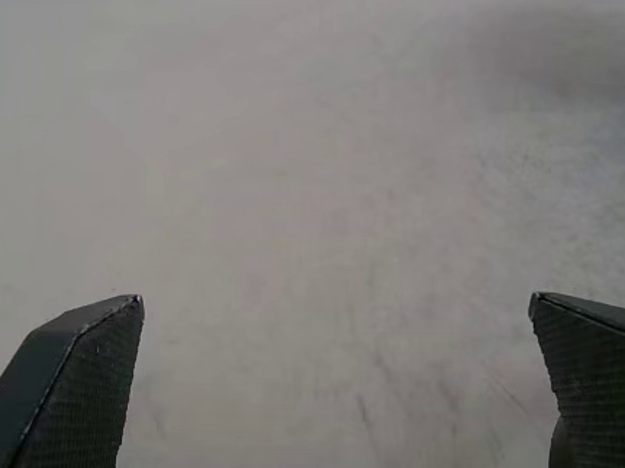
How far back from the lens is the point at x=44, y=403? Answer in mm. Answer in JSON.
Answer: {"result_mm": 61}
Estimate the distance that separates the point at x=477, y=167 and the point at x=496, y=116. Answer in mm. Answer in JSON.
Answer: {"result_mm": 33}
Are the camera and the point at x=228, y=462 separated by more than 58 millimeters? Answer in JSON.
Answer: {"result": true}
What depth does the camera see the point at x=496, y=149 at? Answer in mm. Answer in JSON.
Answer: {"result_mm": 221}
How far is the point at x=228, y=462 located from the point at x=64, y=358? Answer in mm. Answer in JSON.
Answer: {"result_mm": 77}
